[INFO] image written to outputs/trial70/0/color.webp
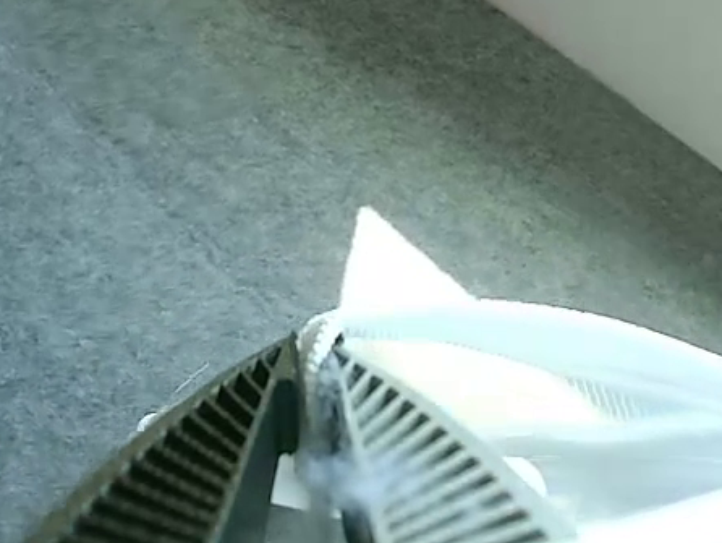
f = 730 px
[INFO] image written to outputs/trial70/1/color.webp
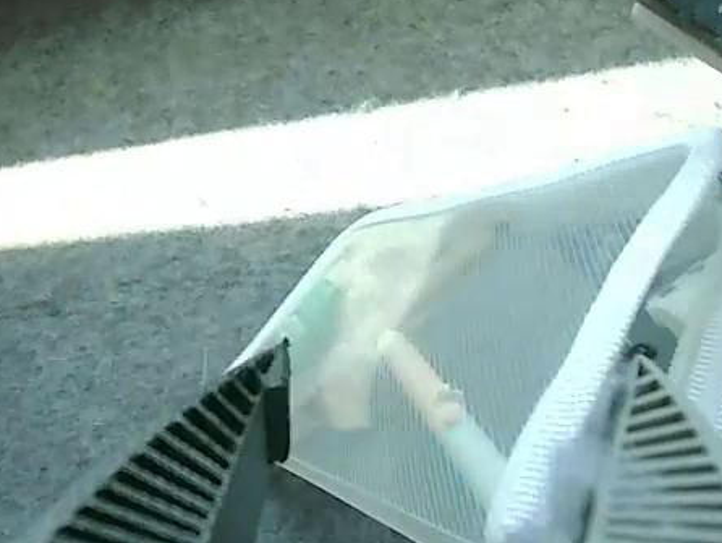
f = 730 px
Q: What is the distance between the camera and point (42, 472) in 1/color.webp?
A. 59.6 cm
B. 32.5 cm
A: B
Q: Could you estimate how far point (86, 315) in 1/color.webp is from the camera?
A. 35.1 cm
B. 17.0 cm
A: A
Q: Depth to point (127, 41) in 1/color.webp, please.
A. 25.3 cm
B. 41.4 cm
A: B
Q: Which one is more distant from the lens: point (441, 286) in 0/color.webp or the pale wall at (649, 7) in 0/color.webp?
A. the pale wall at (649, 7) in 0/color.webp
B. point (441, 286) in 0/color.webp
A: A
